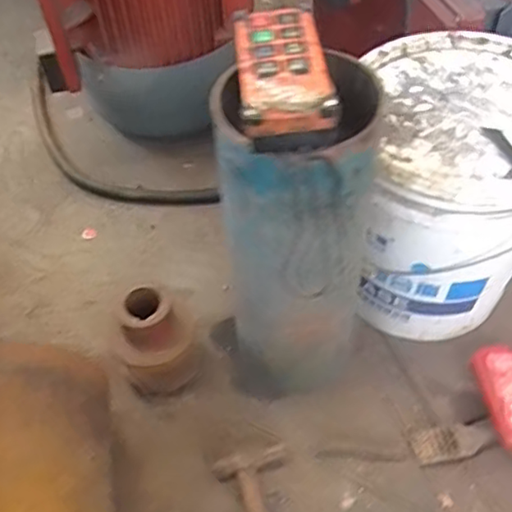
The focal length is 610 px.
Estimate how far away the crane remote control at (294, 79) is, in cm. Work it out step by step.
Edges: (288, 7), (287, 151)
Actual span across the view ≈ 12.7 cm
Span in pixels = √((288 − 287)² + (151 − 7)²) = 144 px
Distance from the camera = focal length × actual span ÷ span in pixels = 610 × 12.7 ÷ 144 = 53.8 cm
